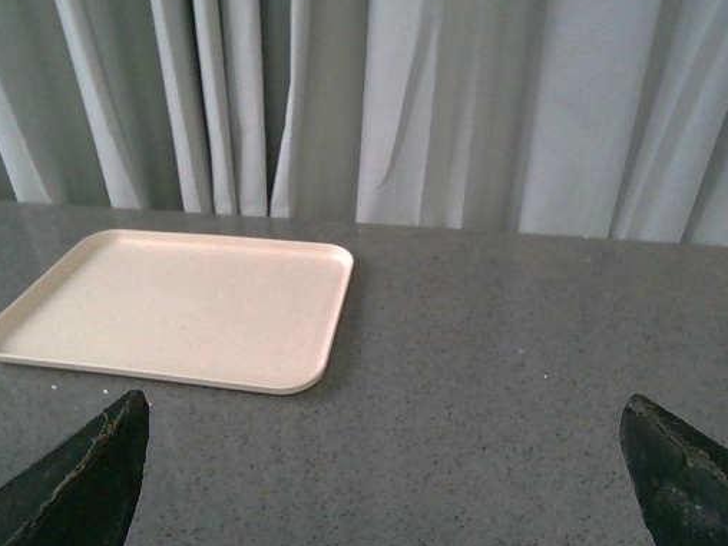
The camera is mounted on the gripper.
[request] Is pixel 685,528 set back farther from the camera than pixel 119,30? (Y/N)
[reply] N
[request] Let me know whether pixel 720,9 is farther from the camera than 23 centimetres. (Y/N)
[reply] Y
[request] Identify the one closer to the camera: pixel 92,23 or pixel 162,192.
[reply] Pixel 92,23 is in front.
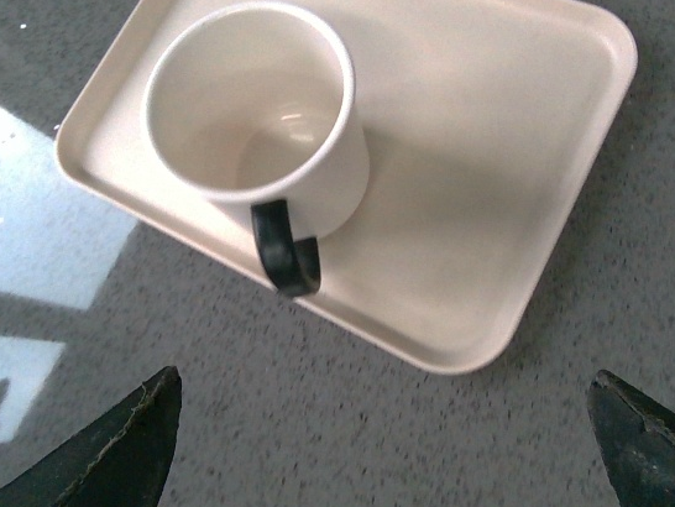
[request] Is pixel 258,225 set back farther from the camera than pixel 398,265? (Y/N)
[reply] N
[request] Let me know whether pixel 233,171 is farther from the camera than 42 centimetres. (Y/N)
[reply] N
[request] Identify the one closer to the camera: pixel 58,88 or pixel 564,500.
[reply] Pixel 564,500 is in front.
